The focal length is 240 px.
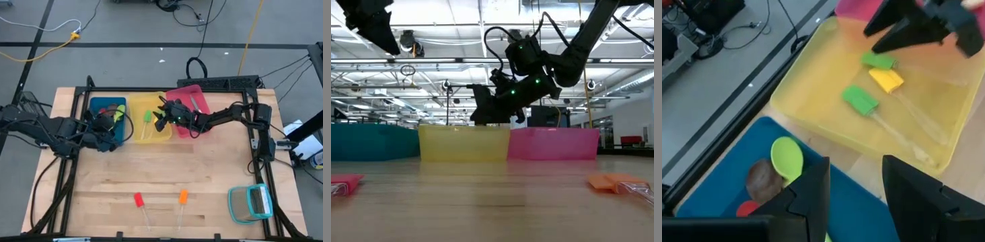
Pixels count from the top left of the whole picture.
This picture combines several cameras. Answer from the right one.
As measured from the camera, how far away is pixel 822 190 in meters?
0.078

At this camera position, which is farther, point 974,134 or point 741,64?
point 741,64

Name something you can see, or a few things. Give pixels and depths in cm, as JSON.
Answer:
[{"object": "green spoon", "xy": [787, 156], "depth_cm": 33.8}, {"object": "brown spoon", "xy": [763, 177], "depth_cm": 35.3}]

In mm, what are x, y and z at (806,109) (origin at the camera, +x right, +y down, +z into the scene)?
(-28, -20, 413)

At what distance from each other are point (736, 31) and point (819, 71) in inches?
83.04

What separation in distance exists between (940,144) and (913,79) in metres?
0.115

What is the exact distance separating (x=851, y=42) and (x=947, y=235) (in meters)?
0.409

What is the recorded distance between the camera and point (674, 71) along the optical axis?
2.185 m

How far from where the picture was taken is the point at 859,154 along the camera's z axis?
1.130 feet

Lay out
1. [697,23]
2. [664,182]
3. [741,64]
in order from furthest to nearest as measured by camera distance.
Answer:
[697,23] > [741,64] > [664,182]

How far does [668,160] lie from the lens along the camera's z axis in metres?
1.754

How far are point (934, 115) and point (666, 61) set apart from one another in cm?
249.1

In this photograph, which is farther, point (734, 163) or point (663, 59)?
point (663, 59)

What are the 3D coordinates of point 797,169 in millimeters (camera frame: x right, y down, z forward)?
(-35, 67, 327)

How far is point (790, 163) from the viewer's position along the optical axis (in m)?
0.333

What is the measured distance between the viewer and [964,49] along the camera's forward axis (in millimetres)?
221

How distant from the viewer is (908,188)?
7.6 centimetres

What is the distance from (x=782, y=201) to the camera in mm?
66
